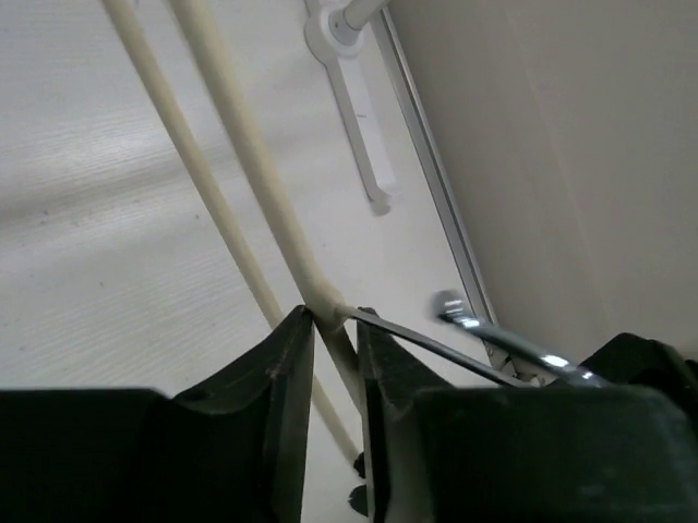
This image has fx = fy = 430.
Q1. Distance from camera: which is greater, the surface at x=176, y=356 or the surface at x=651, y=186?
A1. surface at x=651, y=186

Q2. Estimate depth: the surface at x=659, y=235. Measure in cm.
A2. 43.7

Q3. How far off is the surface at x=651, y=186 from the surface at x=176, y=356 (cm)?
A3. 47.1

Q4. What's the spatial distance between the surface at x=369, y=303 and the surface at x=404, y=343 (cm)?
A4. 6.5

